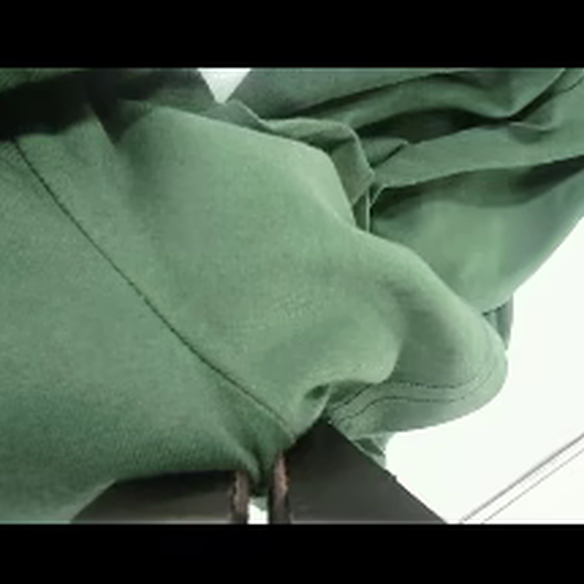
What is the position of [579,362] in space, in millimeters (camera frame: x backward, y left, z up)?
(-399, -174, -43)

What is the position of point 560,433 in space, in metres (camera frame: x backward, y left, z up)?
(-0.415, -0.169, -0.089)

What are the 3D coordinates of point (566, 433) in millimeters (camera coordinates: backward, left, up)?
(-418, -174, -90)

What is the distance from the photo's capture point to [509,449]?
0.39 meters

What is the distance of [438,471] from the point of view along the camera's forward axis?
361 millimetres

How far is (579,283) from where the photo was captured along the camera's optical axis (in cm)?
38.8

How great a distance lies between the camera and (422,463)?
352mm

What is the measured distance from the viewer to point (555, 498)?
43.6 cm

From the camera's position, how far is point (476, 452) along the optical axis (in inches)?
14.77

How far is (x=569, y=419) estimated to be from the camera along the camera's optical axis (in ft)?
1.36

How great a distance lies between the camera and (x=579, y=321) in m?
0.40

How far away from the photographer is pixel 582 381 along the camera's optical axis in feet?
1.33
